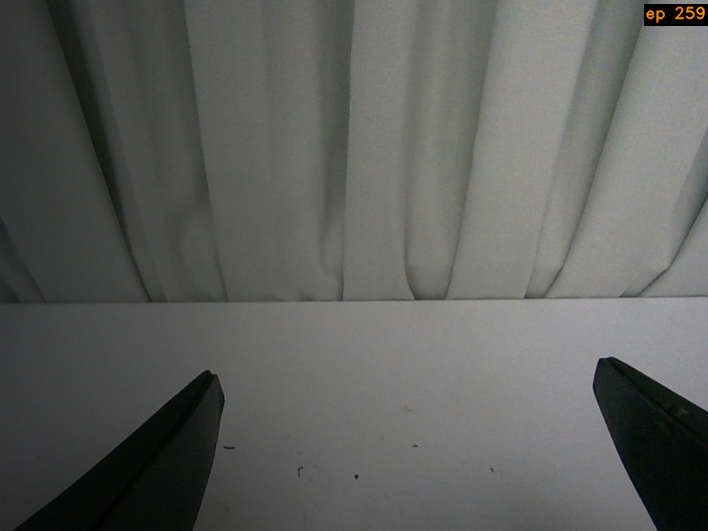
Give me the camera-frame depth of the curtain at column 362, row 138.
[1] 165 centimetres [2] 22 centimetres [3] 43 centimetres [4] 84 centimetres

3

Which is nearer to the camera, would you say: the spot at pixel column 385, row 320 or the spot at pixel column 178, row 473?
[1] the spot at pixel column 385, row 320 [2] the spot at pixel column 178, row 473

2

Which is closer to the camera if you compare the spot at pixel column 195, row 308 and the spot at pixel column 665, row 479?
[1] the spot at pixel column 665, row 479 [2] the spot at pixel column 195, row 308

1

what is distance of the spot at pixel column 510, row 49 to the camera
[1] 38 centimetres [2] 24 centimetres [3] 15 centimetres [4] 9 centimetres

1

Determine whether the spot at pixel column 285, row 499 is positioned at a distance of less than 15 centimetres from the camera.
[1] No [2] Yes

1

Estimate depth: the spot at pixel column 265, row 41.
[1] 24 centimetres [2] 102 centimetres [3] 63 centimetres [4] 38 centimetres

4

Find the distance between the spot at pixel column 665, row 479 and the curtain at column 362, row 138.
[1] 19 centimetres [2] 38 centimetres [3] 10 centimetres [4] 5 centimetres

2

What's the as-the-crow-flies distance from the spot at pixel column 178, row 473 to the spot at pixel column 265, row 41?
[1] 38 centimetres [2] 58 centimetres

1

